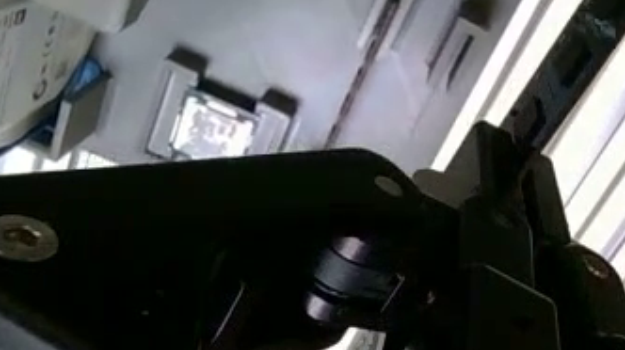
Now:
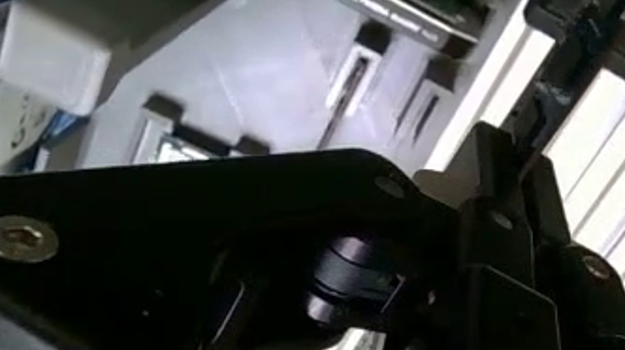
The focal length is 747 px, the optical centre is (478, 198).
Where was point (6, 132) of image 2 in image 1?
[27, 82]
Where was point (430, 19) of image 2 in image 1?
out of view
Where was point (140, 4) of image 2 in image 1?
out of view
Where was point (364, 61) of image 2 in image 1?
out of view
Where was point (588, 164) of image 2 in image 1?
out of view
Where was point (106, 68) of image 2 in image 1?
out of view
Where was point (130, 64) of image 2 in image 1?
out of view
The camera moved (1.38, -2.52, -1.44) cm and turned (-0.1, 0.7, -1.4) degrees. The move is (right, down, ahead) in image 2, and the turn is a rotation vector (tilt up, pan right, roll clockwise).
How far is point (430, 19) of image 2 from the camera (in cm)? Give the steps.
Match in image 1: out of view, so can't triangulate
Depth by eye ≈ 27.3 cm
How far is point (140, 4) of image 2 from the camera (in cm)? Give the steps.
Match in image 1: out of view, so can't triangulate
Depth by eye ≈ 25.4 cm
